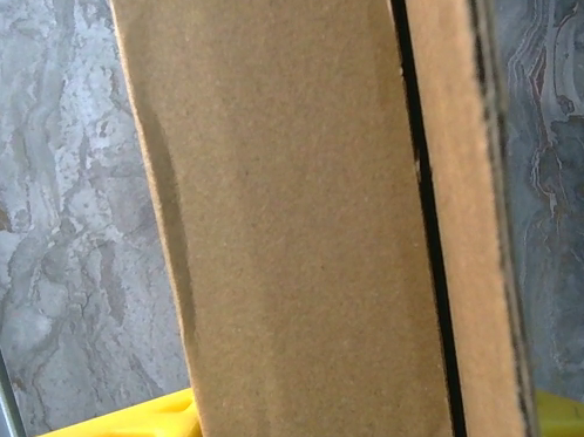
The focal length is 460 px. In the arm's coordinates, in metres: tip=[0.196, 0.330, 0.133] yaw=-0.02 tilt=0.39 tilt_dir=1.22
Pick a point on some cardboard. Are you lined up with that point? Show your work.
Cardboard: at (259, 52)
Spot straight below the gripper: (351, 402)
Offset right in the picture ≈ -0.014 m
Offset up in the picture ≈ 0.061 m
Picture right, in the arm's axes = (cos(yaw), sin(yaw)) = (cos(-0.02), sin(-0.02)) = (1.000, -0.020)
Picture up, in the arm's axes = (-sin(yaw), cos(yaw)) = (0.020, 1.000)
Move = offset right × picture right + offset up × picture up = -0.014 × (1.000, -0.020) + 0.061 × (0.020, 1.000) = (-0.013, 0.061) m
New position = tip + move = (0.196, 0.330) + (-0.013, 0.061) = (0.183, 0.391) m
Distance to move = √((-0.013)² + 0.061²) = 0.062 m
Lined up (within 0.02 m)? 0.062 ≥ 0.02, so no
